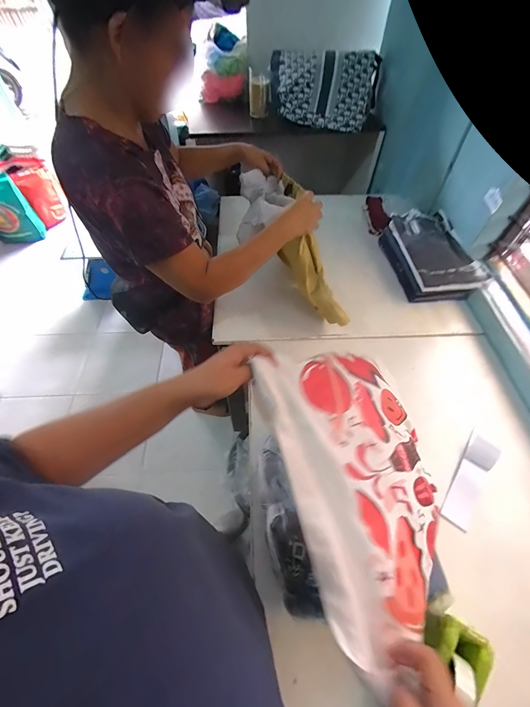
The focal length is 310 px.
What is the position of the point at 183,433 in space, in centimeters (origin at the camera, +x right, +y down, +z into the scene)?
(-37.6, 37.2, 141.6)

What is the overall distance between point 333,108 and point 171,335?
1087 mm

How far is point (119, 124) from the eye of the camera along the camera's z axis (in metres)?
0.511

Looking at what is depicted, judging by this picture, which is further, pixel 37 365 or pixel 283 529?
pixel 37 365

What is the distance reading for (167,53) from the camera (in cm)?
49.4

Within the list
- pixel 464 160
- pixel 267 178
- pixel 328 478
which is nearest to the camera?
pixel 328 478

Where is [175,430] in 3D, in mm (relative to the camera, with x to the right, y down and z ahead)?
(-414, 359, 1419)

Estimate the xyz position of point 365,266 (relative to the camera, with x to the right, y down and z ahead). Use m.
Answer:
(0.329, -0.285, 1.001)

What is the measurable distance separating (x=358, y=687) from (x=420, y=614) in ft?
0.847

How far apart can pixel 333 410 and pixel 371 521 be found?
0.488ft

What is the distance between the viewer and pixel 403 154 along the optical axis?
1.278 metres

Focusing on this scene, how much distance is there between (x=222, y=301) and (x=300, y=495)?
2.132 ft

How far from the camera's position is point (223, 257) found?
0.617m

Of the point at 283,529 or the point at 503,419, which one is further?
the point at 503,419

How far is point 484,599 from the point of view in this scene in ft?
1.812

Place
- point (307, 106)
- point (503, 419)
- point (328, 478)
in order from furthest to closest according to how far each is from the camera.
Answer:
point (307, 106) → point (503, 419) → point (328, 478)

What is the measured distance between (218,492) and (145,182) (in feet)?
3.701

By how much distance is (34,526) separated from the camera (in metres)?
0.195

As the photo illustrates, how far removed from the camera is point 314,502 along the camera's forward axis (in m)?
0.374

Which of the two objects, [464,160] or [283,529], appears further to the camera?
[464,160]

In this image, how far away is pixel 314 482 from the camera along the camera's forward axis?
1.255ft

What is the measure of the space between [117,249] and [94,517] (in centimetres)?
51.9

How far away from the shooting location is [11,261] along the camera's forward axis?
2061 mm
